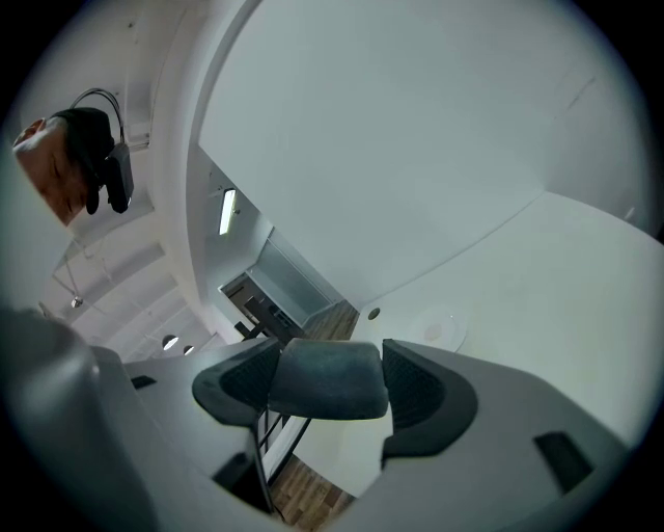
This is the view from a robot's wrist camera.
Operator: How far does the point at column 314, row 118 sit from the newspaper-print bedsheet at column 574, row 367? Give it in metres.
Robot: not in this picture
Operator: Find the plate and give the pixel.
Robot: column 441, row 329
